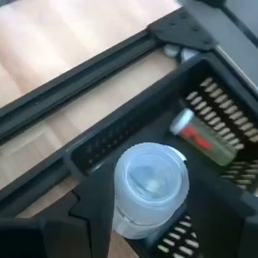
From this vantage point, how far off is the point at <87, 96>? Roughly is fine. Answer in a sentence. It's 9 inches away.
Would you say the point at <29, 196> is behind the point at <96, 38>, depth-wise, from the camera's view? no
Compute the norm of the vector from the point at <49, 46> to the point at <87, 96>. Roughly is fine. Answer in a sentence. My estimate is 2 inches.
Report the point-to-point distance between the point at <96, 38> and the point at <212, 79>. Roughly is fine. Tell me briefly. 5 inches
Can you measure the point at <29, 196> to the point at <31, 67>? Roughly is fine. Answer in a sentence. It's about 4 inches.
Camera distance of the point at <212, 79>? Roughly is fine. Tell me briefly. 8 inches or so.
What is the depth value of the point at <47, 139>? Roughly is fine. Tell me briefly. 8 inches, roughly.
